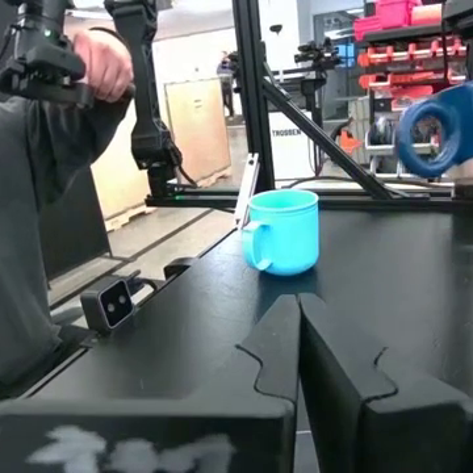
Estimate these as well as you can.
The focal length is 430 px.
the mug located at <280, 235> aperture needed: 10 centimeters
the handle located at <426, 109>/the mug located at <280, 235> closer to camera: The handle
